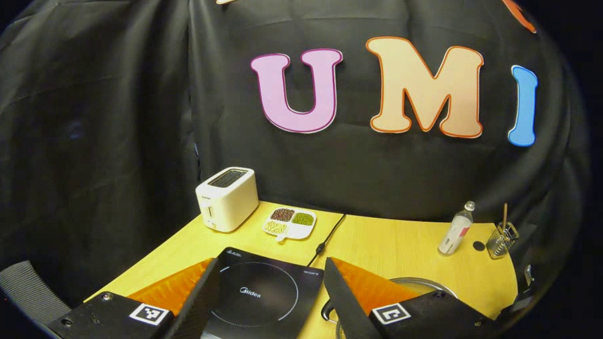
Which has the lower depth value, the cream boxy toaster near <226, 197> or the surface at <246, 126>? the cream boxy toaster near <226, 197>
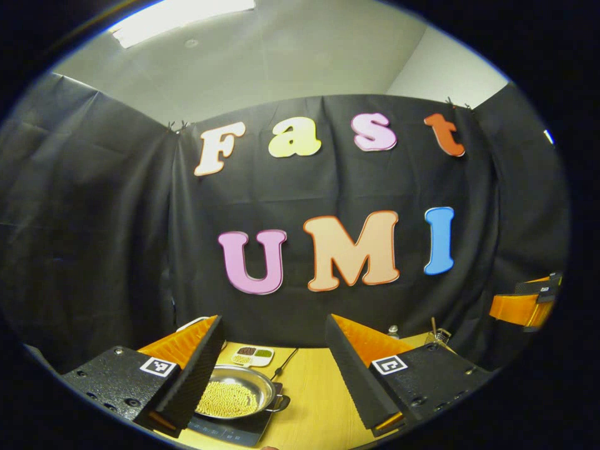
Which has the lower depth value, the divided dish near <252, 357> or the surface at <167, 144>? the divided dish near <252, 357>
